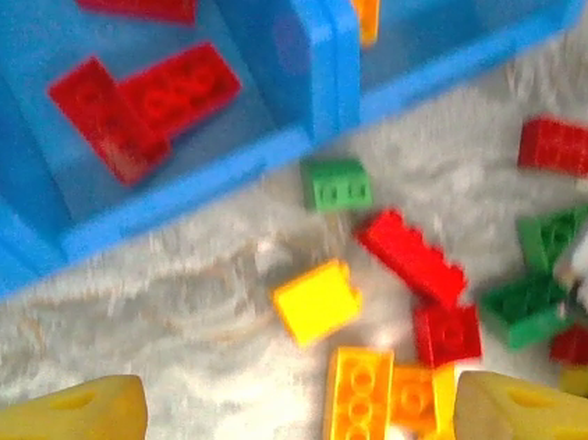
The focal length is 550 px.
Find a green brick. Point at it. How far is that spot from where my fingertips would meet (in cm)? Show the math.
Where the fingertips would meet: at (298, 404), depth: about 9.3 cm
Green brick: at (335, 184), depth: about 29.8 cm
Ahead = object depth - fingertip depth = 29.8 - 9.3 = 20.5 cm
Right of the fingertips: about 2.3 cm
Down from the fingertips: about -4.3 cm
Straight-line distance = sqrt(ahead^2 + right^2 + down^2) = sqrt(20.5^2 + 2.3^2 + (-4.3)^2) = 21.1 cm
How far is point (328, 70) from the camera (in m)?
0.234
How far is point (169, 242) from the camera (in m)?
0.309
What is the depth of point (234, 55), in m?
0.320
